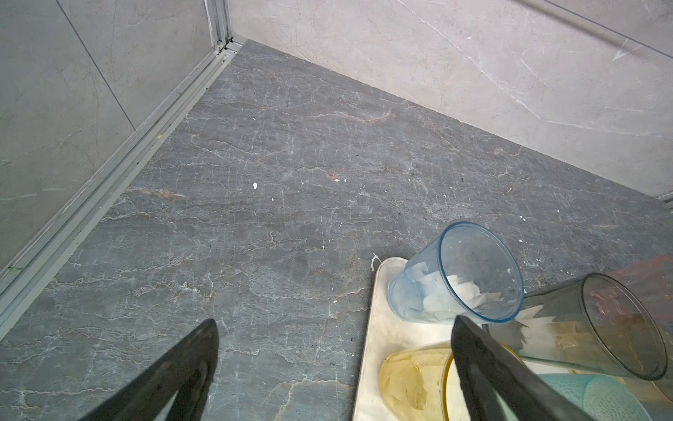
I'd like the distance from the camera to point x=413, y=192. approximately 422 mm
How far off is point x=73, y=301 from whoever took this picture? approximately 245 mm
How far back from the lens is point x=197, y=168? approximately 347 mm
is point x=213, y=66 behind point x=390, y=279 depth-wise yes
